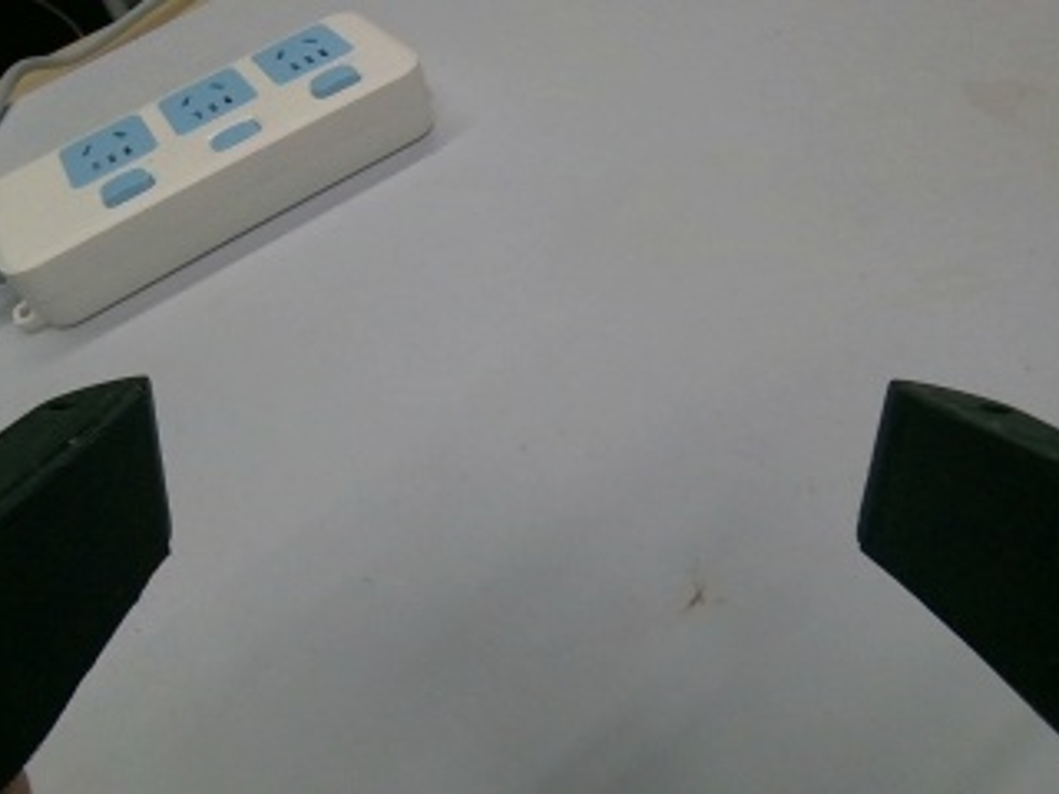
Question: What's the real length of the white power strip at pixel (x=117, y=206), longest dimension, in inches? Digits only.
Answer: 6.4

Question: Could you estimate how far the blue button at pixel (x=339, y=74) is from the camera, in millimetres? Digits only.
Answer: 262

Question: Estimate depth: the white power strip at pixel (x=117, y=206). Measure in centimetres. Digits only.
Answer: 24.5

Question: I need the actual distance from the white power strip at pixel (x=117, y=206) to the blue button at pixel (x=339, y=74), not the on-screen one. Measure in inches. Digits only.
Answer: 3.6

